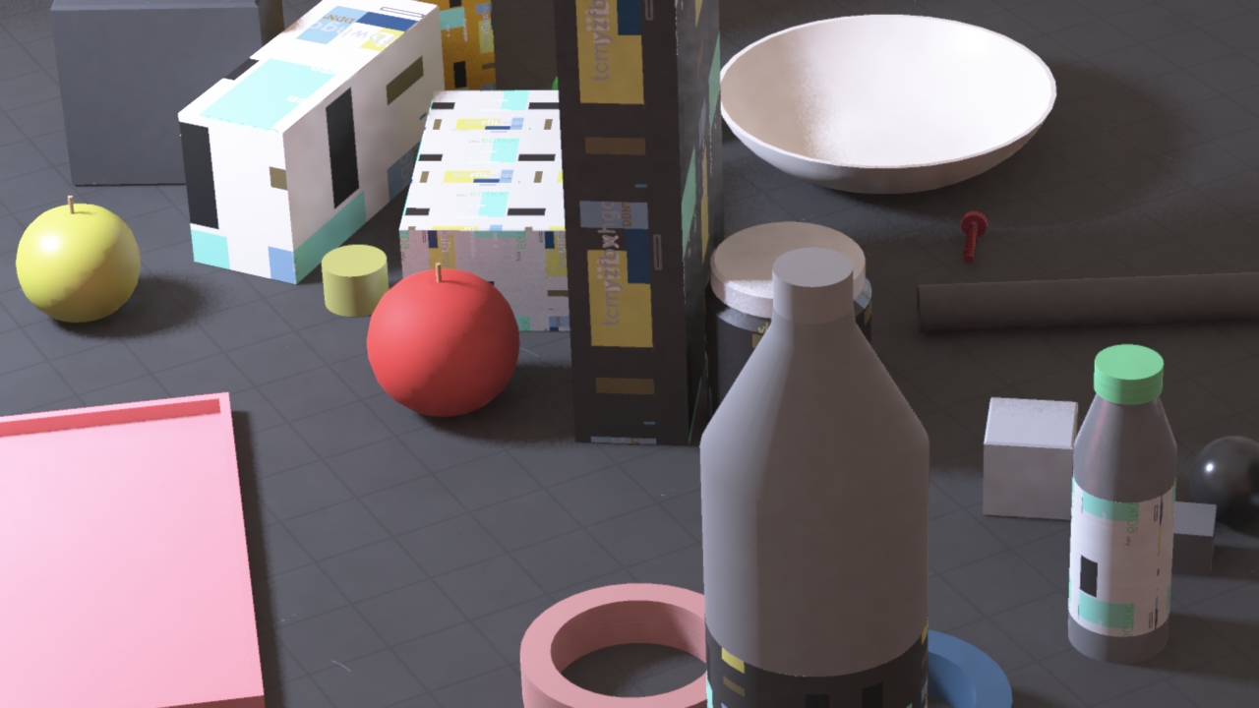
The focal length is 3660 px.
**Please compare the bolt at (973,231) and the bottle at (815,513) and say which is nearer to the camera.**
the bottle

**What's the camera's distance to the bowl at (885,101), in m?**
roughly 2.15 m

**camera to the spot at pixel (296,11) distance pls
Measure in m.**
roughly 2.30 m

**How far away does the spot at pixel (742,185) sit from the point where this was shot, in m?**
roughly 2.08 m

**Is the spot at pixel (294,11) located more distant from the camera compared to the spot at pixel (252,159)? Answer yes or no.**
yes

**Checking: how far is the bolt at (973,231) from the spot at pixel (296,11), in m?**
roughly 0.52 m

